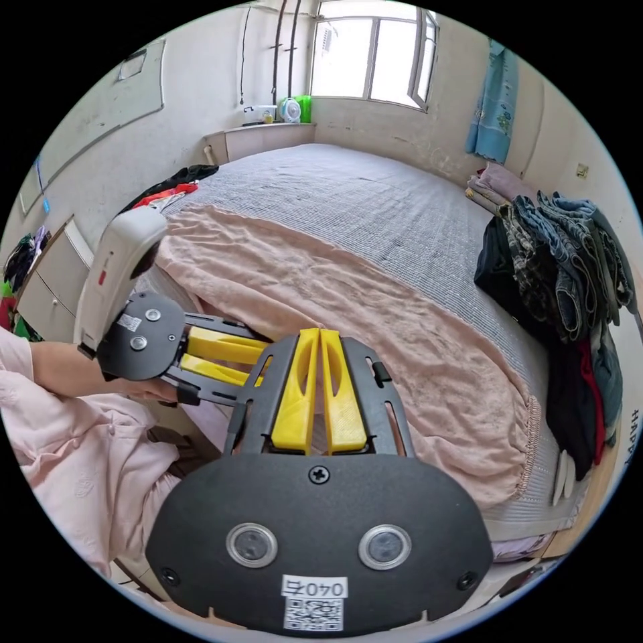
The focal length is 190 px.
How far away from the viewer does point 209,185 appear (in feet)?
2.19

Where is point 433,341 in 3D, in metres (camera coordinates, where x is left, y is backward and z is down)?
(-0.167, -0.253, 0.020)

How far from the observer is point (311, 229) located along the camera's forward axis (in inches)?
17.08

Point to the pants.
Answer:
(568,268)

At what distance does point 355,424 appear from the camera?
6.4cm

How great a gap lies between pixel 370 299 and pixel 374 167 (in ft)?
4.18

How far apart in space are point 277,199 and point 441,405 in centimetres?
69.8

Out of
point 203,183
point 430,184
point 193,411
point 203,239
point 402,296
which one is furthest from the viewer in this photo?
point 430,184

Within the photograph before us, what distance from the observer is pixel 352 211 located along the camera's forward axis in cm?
51.8

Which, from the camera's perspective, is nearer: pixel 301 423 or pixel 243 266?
pixel 301 423

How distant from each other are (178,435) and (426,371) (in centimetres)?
75.6

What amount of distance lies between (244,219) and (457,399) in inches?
22.86

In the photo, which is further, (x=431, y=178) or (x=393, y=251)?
(x=431, y=178)

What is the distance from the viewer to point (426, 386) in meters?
0.22

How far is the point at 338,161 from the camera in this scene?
0.98 meters

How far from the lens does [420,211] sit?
0.60 m

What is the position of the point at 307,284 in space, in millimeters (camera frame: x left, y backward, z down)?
(25, -315, -73)

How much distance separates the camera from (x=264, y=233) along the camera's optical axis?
39.2 centimetres
